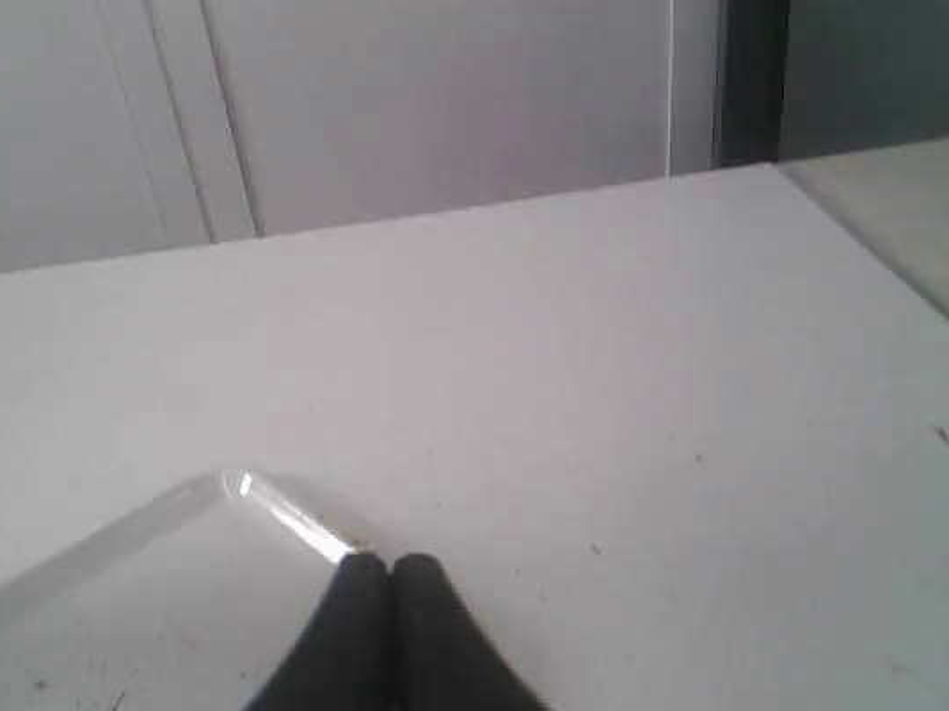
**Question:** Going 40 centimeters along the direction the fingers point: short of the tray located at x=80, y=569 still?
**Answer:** no

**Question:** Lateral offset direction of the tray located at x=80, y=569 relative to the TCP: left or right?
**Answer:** Left, judging by the image.

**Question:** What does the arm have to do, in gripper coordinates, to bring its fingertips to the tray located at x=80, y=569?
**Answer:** It's 13.2 centimeters left, 14.7 centimeters down and 24.9 centimeters forward.

